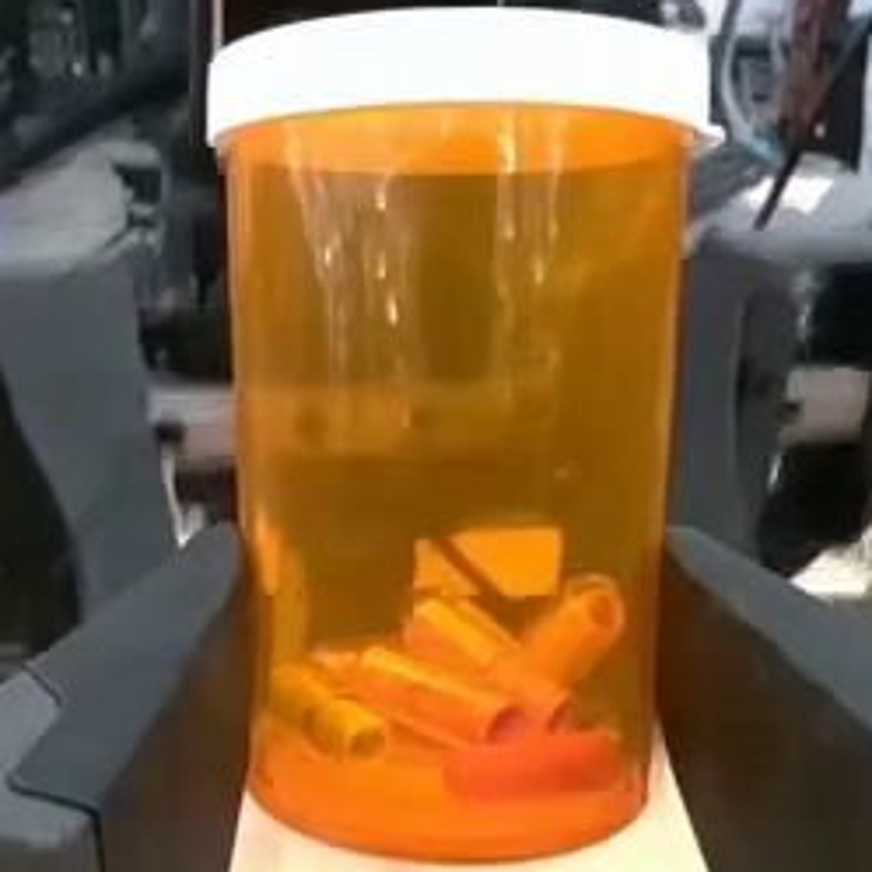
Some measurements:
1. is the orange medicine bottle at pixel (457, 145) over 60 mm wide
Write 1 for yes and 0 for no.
0
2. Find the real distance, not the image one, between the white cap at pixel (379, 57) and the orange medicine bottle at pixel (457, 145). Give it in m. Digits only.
0.009
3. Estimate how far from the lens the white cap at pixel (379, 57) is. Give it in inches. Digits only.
3.4
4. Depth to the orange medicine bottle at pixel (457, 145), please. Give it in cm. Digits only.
8.5
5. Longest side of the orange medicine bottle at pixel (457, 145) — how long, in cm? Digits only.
6.6
